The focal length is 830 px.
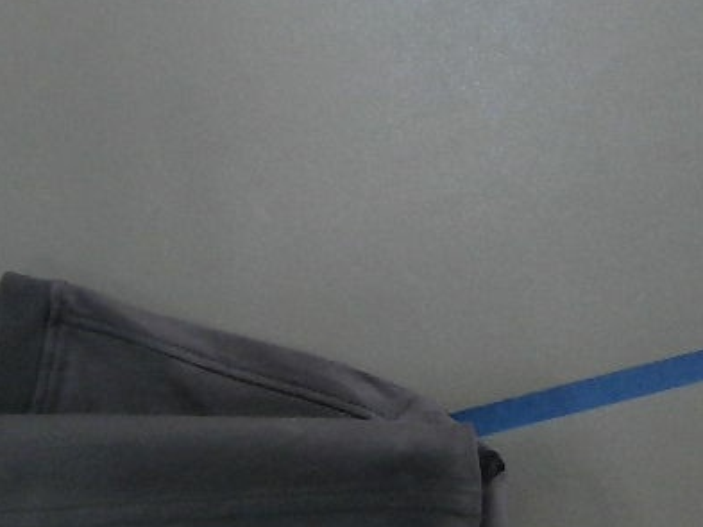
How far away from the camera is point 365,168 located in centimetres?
31.0

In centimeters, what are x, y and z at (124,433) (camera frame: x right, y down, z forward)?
(-7.7, 5.7, 28.6)

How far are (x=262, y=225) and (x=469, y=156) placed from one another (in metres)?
0.08

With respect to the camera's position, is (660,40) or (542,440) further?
(660,40)

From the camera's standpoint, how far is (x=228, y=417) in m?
0.29

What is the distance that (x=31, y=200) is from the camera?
319 mm

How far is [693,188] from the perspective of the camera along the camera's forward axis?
29.6cm

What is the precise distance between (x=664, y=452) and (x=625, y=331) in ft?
0.14

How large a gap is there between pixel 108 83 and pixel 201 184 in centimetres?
6.0

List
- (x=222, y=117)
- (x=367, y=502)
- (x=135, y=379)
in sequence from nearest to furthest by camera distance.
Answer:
(x=367, y=502), (x=135, y=379), (x=222, y=117)

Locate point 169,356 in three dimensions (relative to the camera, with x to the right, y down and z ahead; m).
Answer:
(-0.065, 0.033, 0.300)

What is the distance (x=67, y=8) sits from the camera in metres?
0.34

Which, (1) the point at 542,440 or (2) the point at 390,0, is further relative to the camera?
(2) the point at 390,0

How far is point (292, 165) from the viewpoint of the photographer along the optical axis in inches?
12.31

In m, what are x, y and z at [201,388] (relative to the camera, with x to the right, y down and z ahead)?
(-0.053, 0.044, 0.295)

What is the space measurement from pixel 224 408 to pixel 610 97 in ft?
0.60

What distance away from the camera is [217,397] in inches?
11.56

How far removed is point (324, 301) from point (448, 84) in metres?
0.10

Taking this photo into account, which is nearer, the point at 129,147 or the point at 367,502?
the point at 367,502

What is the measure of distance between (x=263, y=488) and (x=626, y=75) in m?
0.20

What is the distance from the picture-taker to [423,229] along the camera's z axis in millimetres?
302

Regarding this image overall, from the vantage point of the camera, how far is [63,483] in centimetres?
28.6

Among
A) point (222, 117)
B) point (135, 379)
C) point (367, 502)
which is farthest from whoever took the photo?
point (222, 117)
